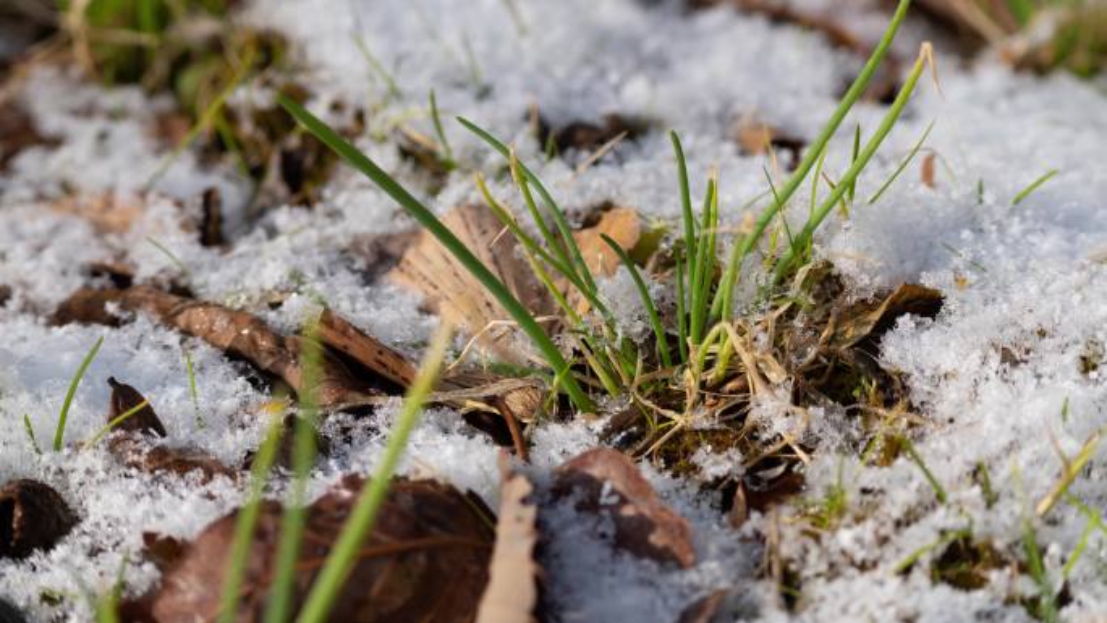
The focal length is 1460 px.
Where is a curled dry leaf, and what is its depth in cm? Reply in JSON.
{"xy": [248, 342], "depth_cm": 30.5}
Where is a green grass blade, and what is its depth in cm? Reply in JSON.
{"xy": [449, 243], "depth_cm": 24.8}
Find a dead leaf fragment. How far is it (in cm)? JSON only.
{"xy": [385, 568], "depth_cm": 23.7}
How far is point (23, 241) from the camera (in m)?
0.367
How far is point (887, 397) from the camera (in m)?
0.274
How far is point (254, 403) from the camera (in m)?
0.290
